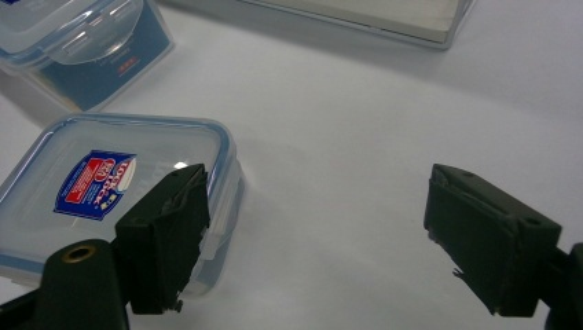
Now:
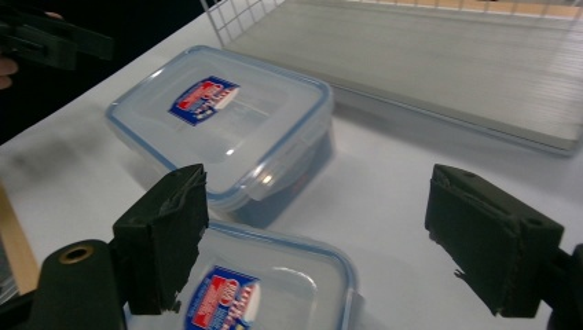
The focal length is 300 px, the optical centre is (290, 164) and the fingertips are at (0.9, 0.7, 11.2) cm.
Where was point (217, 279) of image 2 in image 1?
[94, 161]
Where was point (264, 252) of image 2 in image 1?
[142, 133]
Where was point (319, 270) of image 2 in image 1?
[196, 141]
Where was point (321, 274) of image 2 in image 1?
[197, 144]
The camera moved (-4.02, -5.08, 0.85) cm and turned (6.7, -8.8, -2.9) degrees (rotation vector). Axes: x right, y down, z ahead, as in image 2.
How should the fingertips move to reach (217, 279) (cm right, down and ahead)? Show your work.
Match in image 1: (94, 161)
Lens distortion: small
Corrected for the turn = (94, 161) rotated by (-6.7, 8.8, 2.9) degrees = (153, 187)
Shift in y = 187 - 279 = -92 px
Pixels from centre = 187 - 164 = 23 px
Depth = (focal length × move down - pixels from centre × move ahead) / shift = (300 × (-5.08) - 23 × 0.85) / (-92) = (-1524 - 19.55) / (-92) = -1543.55 / (-92) = 16.8 cm
Right of the camera = (x - centre x) × depth / focal length = (217 - 290) × 16.8 / 300 = -4.1 cm
Down from the camera = (y - centre y) × depth / focal length = (279 - 164) × 16.8 / 300 = 6.4 cm
From the fingertips = (right, down, depth) - fingertips = (-4.1, 6.4, 16.8) - (0.9, 0.7, 11.2) = (-5.0, 5.7, 5.6) cm
If I closed now, would that point be between the fingertips? no
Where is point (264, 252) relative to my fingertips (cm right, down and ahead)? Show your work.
Match in image 1: (142, 133)
Lens distortion: small
Corrected for the turn = (142, 133) rotated by (-6.7, 8.8, 2.9) degrees = (197, 163)
Shift in y = 163 - 252 = -89 px
Pixels from centre = 163 - 164 = -1 px
Depth = (focal length × move down - pixels from centre × move ahead) / shift = (300 × (-5.08) - (-1) × 0.85) / (-89) = (-1524 - (-0.85)) / (-89) = -1523.15 / (-89) = 17.1 cm
Right of the camera = (x - centre x) × depth / focal length = (264 - 290) × 17.1 / 300 = -1.5 cm
Down from the camera = (y - centre y) × depth / focal length = (252 - 164) × 17.1 / 300 = 5.0 cm
From the fingertips = (right, down, depth) - fingertips = (-1.5, 5.0, 17.1) - (0.9, 0.7, 11.2) = (-2.4, 4.3, 5.9) cm
If I closed now, would that point be between the fingertips? no
